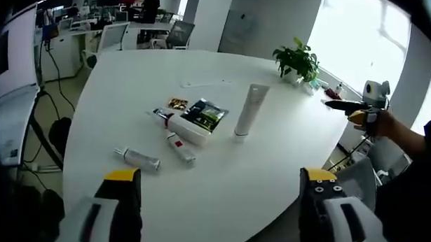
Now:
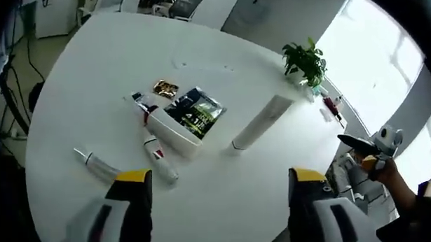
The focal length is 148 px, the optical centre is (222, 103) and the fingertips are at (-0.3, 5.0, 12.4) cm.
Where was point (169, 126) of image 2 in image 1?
[184, 125]
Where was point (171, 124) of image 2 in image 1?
[185, 124]
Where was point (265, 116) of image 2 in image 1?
[250, 102]
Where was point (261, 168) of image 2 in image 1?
[266, 150]
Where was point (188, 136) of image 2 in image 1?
[200, 131]
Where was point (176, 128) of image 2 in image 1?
[190, 126]
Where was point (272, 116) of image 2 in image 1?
[257, 100]
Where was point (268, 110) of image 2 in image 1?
[251, 96]
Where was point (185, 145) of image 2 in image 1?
[197, 138]
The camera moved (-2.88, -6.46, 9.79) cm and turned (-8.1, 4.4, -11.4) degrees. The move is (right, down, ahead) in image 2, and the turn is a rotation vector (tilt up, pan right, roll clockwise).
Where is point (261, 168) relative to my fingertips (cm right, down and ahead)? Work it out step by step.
Match in image 1: (266, 150)
Lens distortion: too large to triangulate
Depth ~ 34.3 cm
Right of the camera ~ 10.1 cm
Down from the camera ~ 16.8 cm
Offset = (right, down, depth) - fingertips = (10.1, 16.8, 34.3) - (-0.3, 5.0, 12.4) = (10.4, 11.8, 21.9) cm
Would the fingertips close on that exact spot? no
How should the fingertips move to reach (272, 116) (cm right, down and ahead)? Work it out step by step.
Match in image 1: (257, 100)
Lens distortion: small
With the camera's turn undone = (257, 100) rotated by (8.1, -4.4, 11.4) degrees = (247, 85)
Parallax in y = 85 - 116 = -31 px
Pixels from centre = 85 - 103 = -18 px
Depth = (focal length * move down - pixels from centre * move ahead) / parallax = (148 * (-6.46) - (-18) * 9.79) / (-31) = (-956.08 - (-176.22)) / (-31) = -779.86 / (-31) = 25.2 cm
Right of the camera ~ 9.0 cm
Down from the camera ~ 2.3 cm
Offset = (right, down, depth) - fingertips = (9.0, 2.3, 25.2) - (-0.3, 5.0, 12.4) = (9.3, -2.7, 12.8) cm
Would the fingertips close on that exact spot? no
